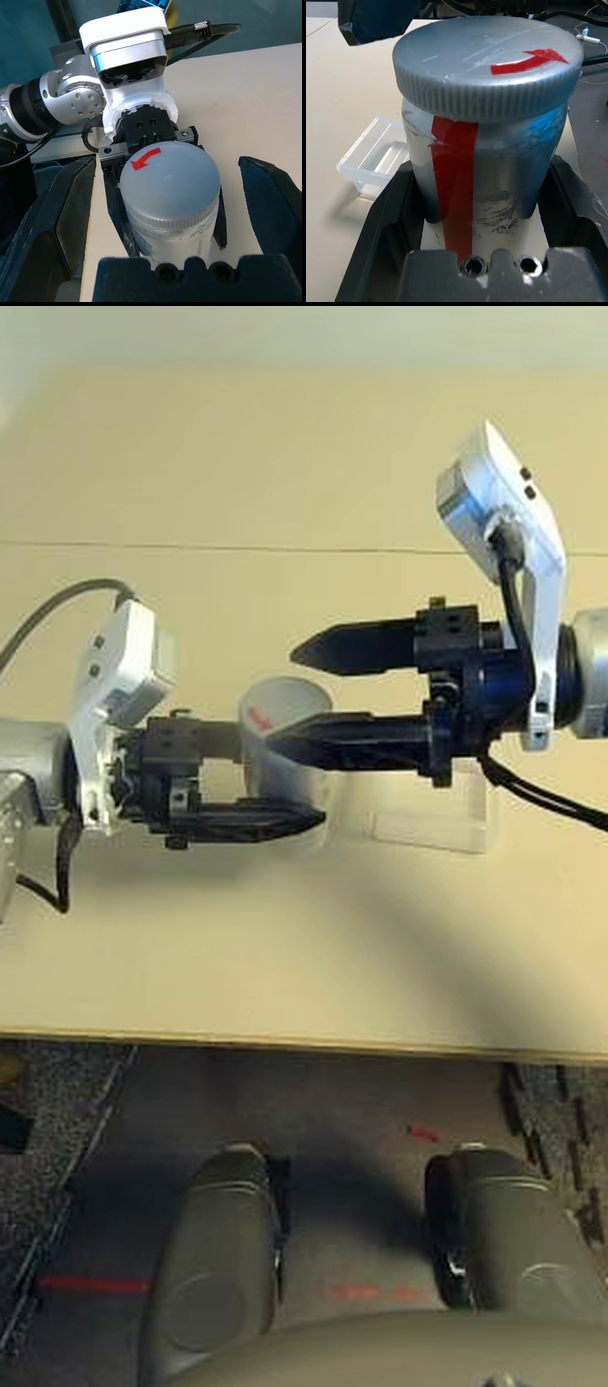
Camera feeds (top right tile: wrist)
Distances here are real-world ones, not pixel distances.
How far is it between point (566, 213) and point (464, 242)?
4.3cm

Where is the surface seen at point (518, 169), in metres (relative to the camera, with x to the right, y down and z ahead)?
(0.020, 0.006, 0.079)

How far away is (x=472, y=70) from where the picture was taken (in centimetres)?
6.5

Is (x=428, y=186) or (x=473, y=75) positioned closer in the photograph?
(x=473, y=75)

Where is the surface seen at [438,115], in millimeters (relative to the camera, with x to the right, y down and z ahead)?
(-5, -10, 69)

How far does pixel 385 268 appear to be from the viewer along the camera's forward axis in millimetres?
85

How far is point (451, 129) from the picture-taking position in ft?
0.23

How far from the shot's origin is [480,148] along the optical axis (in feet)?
0.23

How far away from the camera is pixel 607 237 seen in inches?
3.03

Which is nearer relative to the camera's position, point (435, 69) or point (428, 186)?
point (435, 69)

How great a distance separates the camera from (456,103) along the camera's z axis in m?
0.07

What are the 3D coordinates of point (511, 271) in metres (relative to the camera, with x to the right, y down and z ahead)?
(0.014, 0.031, 0.062)

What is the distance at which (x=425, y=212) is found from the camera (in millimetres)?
112

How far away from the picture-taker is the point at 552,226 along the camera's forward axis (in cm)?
10.0

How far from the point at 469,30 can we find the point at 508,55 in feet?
0.08

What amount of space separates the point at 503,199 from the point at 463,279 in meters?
0.03

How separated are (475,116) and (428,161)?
2.6 cm

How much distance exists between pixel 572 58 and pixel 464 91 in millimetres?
33

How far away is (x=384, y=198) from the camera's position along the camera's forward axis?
0.10 meters

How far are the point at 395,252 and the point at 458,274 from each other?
0.125 ft

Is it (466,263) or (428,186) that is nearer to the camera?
(466,263)
